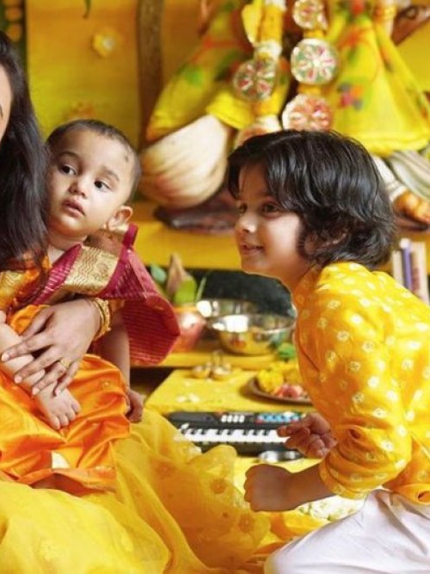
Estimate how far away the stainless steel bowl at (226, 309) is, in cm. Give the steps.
Opposite edges: (198, 311), (250, 302)
Real span ≈ 18.4 cm
Apparent span = √((250 − 198)² + (311 − 302)²) = 53 px
Focal length ≈ 950 px
Depth = focal length × real span ÷ apparent span = 950 × 18.4 ÷ 53 = 329.8 cm
